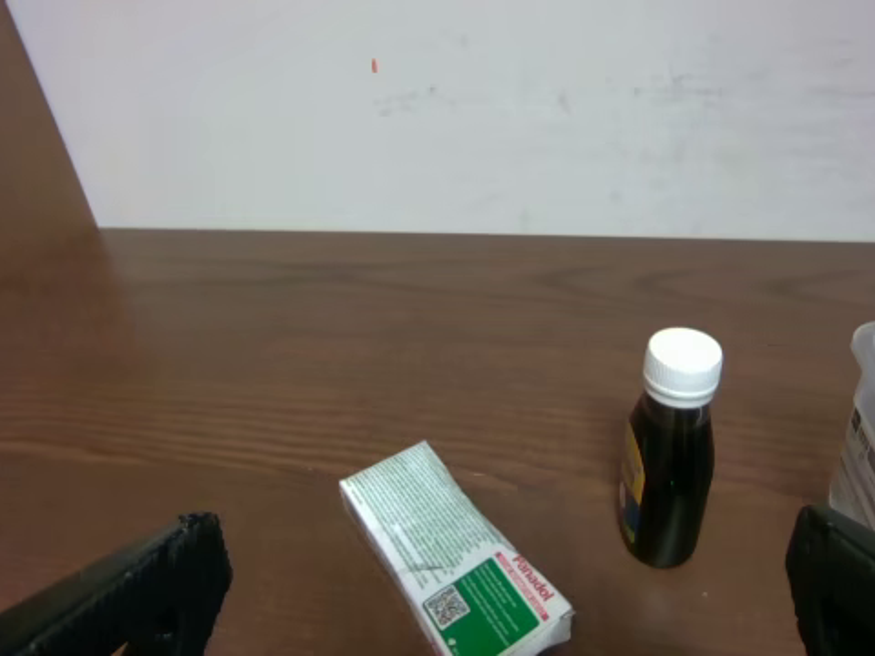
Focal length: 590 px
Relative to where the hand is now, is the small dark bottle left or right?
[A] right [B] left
[A] right
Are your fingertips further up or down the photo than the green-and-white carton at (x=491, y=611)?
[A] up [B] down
[A] up
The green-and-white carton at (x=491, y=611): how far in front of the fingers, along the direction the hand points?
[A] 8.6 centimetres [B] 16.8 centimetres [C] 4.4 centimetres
[A] 8.6 centimetres
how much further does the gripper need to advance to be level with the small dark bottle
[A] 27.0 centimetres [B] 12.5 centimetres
[B] 12.5 centimetres
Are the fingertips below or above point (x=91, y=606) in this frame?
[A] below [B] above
[B] above
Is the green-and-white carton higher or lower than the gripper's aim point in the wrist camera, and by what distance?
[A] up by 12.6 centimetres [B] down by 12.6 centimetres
[B] down by 12.6 centimetres
